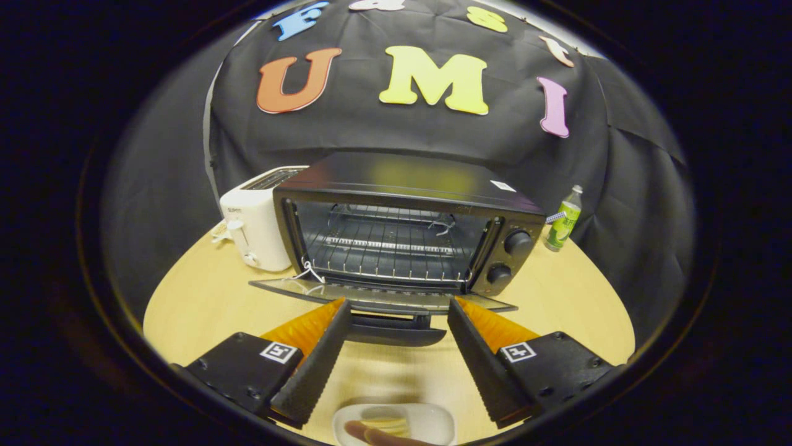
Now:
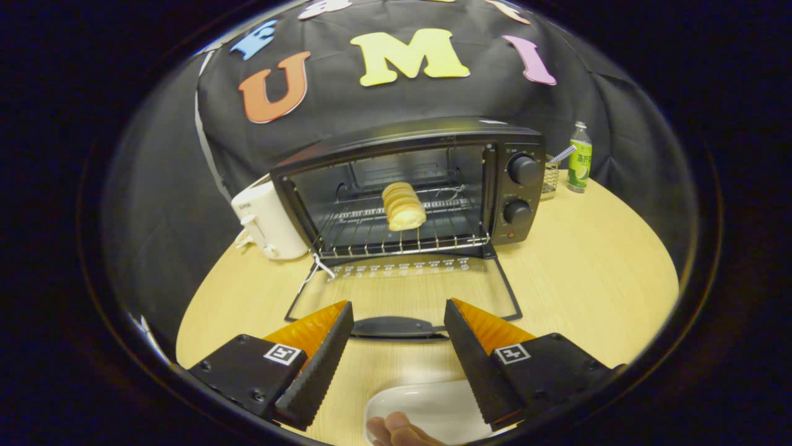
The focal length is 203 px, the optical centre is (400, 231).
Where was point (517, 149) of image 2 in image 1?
[519, 226]
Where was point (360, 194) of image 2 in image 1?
[350, 216]
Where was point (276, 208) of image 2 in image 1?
[269, 222]
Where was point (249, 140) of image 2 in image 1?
[249, 127]
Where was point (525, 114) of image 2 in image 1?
[525, 164]
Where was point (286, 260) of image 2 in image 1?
[266, 271]
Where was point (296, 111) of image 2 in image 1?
[305, 110]
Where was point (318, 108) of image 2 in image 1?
[329, 112]
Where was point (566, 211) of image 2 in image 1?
[538, 268]
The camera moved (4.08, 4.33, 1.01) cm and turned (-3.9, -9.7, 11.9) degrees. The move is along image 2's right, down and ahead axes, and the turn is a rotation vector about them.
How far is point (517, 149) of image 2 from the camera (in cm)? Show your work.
Same point in image 1: (519, 226)
Lens distortion: too large to triangulate
Estimated depth ≈ 16.3 cm
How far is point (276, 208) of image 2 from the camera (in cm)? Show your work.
Same point in image 1: (269, 222)
Lens distortion: too large to triangulate
Estimated depth ≈ 26.6 cm
